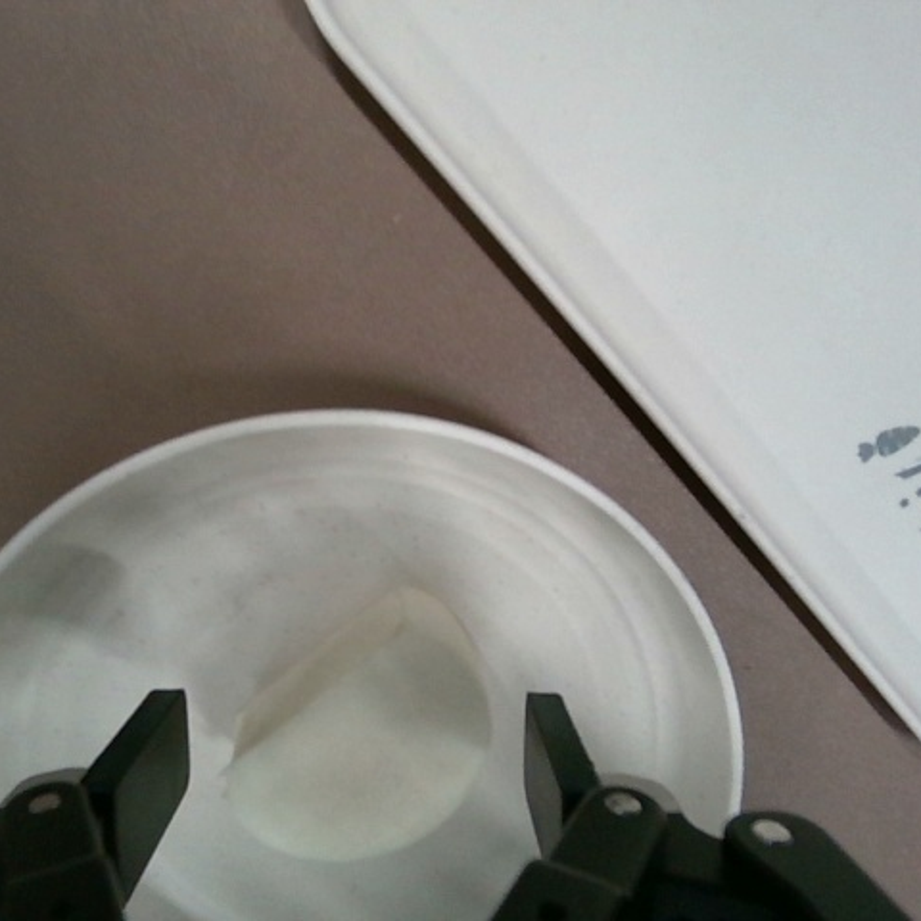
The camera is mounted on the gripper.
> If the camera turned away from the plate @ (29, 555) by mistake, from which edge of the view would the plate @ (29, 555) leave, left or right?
left
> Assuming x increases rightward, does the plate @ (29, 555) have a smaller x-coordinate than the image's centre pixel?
yes
